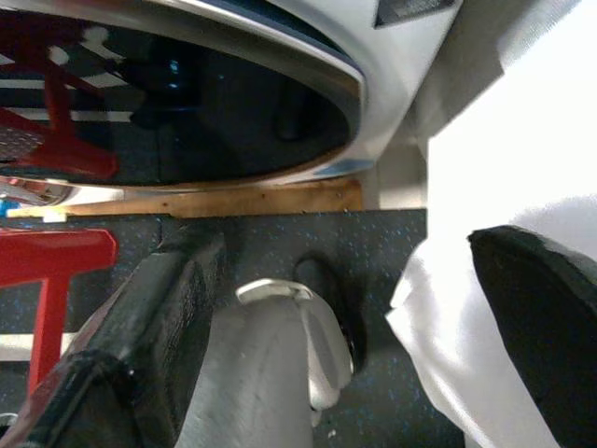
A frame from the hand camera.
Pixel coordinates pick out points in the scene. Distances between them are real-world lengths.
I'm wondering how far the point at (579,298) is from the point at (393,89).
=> 29.0 cm
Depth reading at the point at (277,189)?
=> 69.7 cm
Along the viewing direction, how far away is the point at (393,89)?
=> 32.4 cm
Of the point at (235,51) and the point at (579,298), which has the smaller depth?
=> the point at (579,298)
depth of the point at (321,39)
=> 22.3 cm
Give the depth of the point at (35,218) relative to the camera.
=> 68.7 cm
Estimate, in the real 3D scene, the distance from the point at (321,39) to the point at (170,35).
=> 9.0 cm
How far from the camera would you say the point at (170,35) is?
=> 17.4 cm
